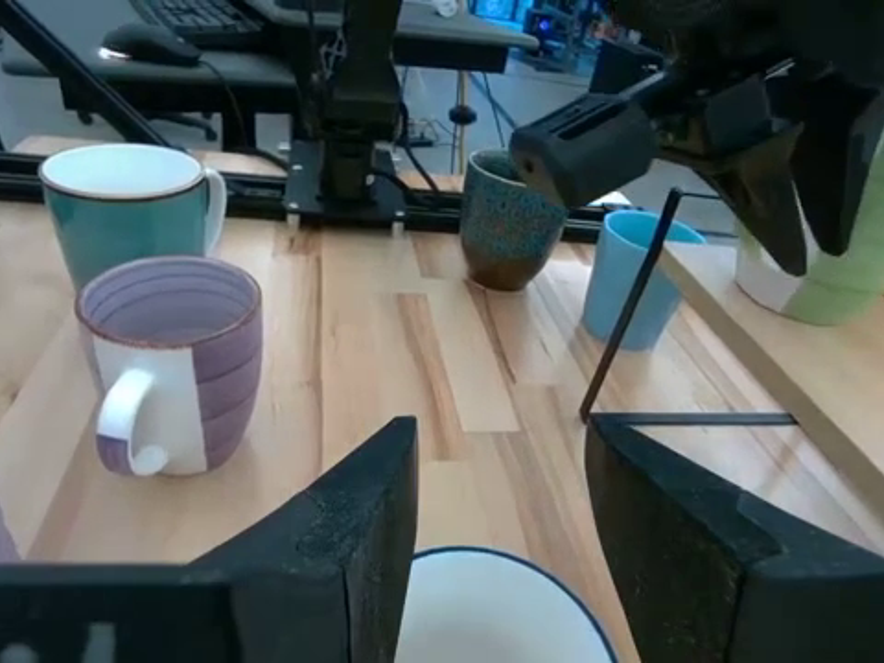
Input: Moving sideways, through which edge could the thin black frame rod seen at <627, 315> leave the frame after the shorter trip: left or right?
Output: right
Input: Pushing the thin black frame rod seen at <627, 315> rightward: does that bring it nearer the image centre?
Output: no
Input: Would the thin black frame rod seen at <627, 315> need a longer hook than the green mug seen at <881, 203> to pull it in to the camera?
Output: yes
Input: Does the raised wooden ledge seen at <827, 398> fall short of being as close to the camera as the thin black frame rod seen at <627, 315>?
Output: no
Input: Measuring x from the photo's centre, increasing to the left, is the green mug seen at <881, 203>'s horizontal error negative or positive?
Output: negative
